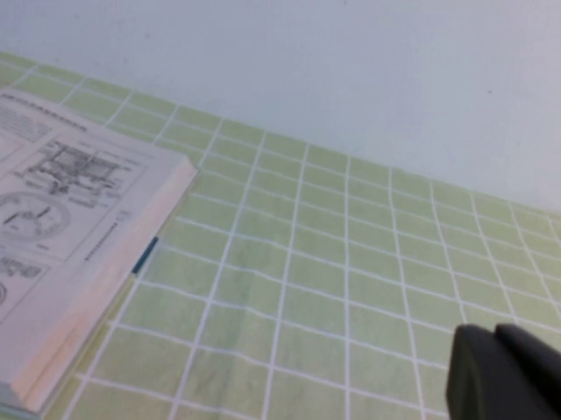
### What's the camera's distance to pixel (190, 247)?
386 millimetres

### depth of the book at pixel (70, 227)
345 millimetres

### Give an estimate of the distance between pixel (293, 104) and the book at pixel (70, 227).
300 millimetres

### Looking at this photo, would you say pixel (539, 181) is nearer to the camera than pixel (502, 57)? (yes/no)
no

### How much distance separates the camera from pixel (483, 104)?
551 millimetres

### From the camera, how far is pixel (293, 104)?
570 millimetres

